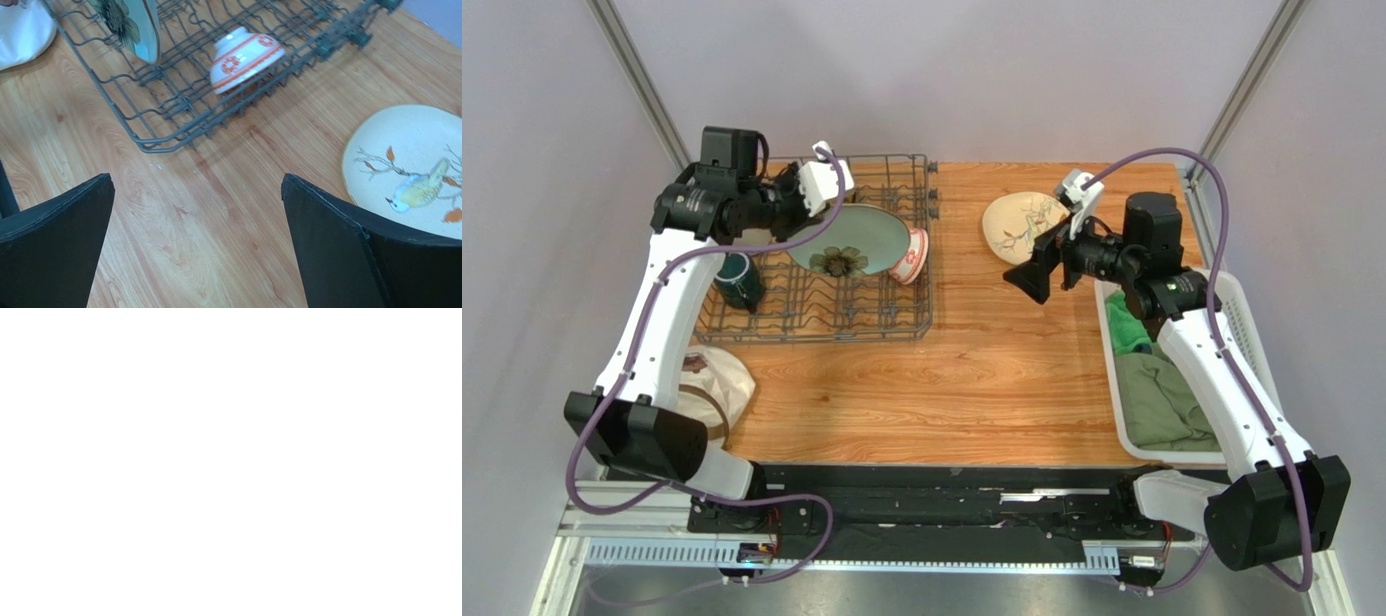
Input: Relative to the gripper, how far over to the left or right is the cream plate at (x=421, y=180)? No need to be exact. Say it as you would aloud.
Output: twenty-nine centimetres right
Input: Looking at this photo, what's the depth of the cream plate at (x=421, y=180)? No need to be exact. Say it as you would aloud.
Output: thirty-eight centimetres
